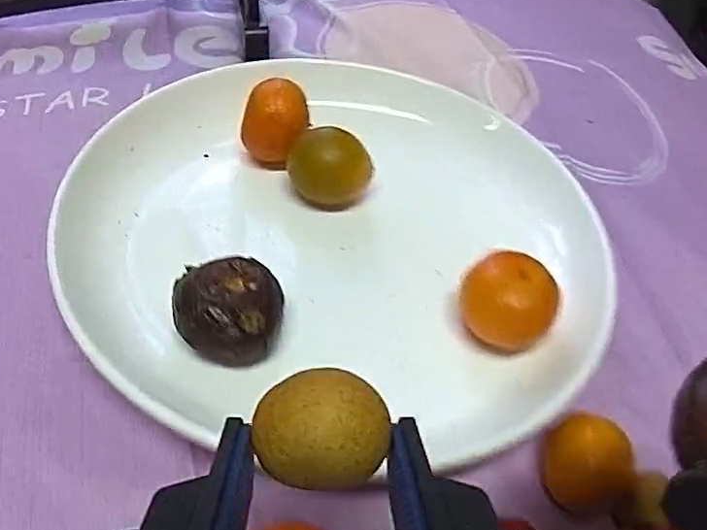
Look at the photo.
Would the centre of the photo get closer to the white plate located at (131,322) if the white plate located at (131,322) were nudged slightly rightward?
yes
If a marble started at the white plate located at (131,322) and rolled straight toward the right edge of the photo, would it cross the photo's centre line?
yes
